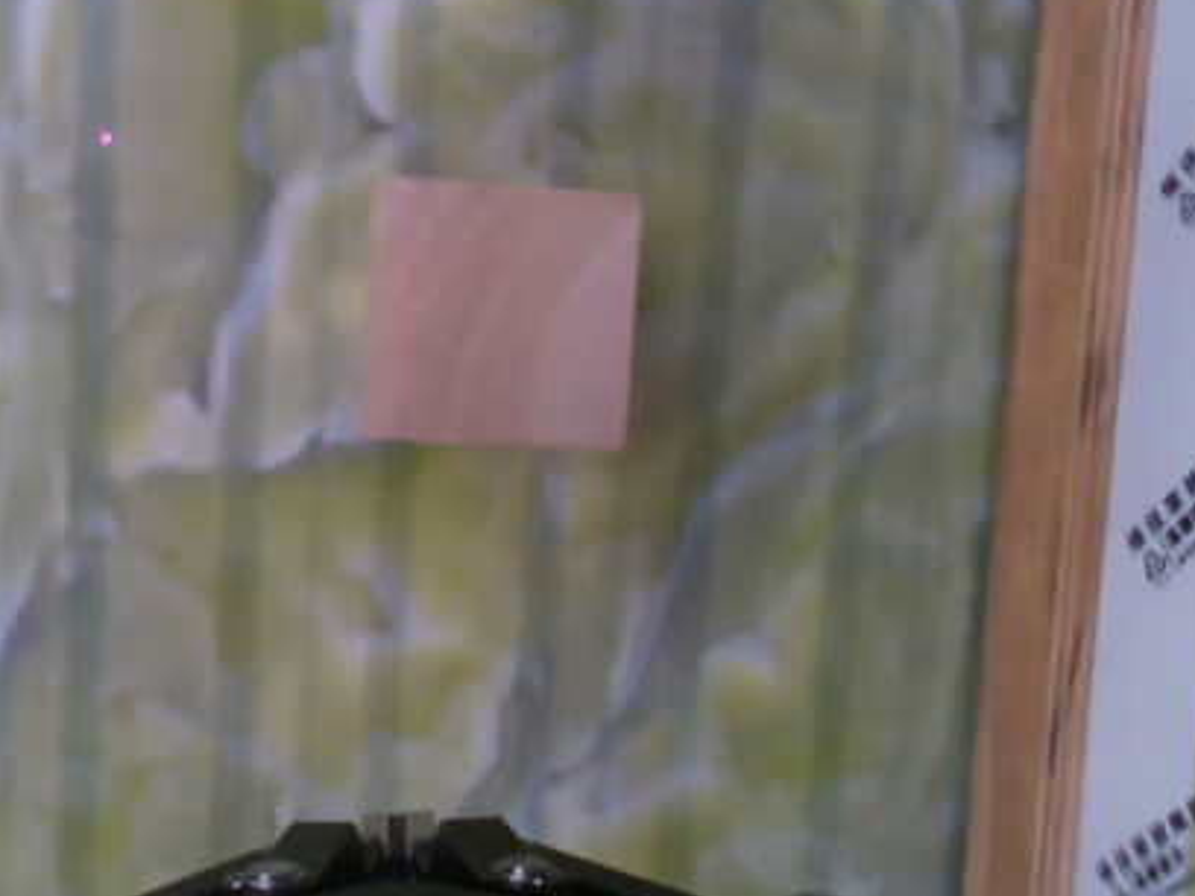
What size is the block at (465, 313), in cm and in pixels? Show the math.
Physical span ≈ 4.8 cm
Edges: (370, 307), (633, 324)
Span in pixels = √((633 − 370)² + (324 − 307)²) = 264 px
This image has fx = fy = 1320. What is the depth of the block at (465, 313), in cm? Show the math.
Depth = focal length × physical span / span in pixels = 1320 × 4.8 / 264 = 24.0 cm
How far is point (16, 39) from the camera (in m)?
0.329
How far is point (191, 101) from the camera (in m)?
0.332
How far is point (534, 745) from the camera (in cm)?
35.5
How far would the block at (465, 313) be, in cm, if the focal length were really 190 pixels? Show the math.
Depth = focal length × physical span / span in pixels = 190 × 4.8 / 264 = 3.5 cm
